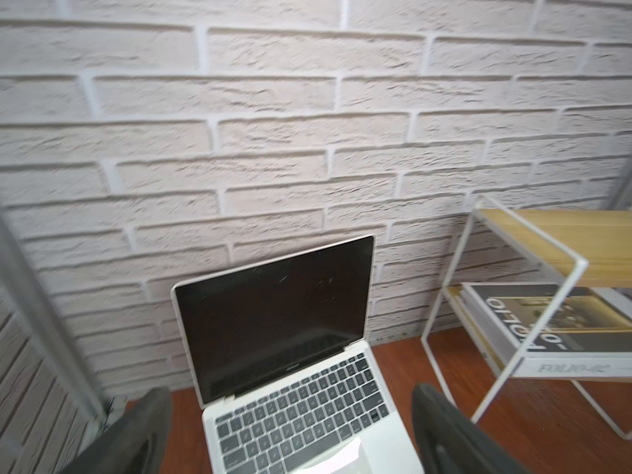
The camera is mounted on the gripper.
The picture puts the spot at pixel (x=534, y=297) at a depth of 511 mm.
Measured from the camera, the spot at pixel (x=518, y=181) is 586 mm away.
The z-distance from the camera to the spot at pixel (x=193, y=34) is 321 mm.
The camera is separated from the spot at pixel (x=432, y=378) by 591 mm.
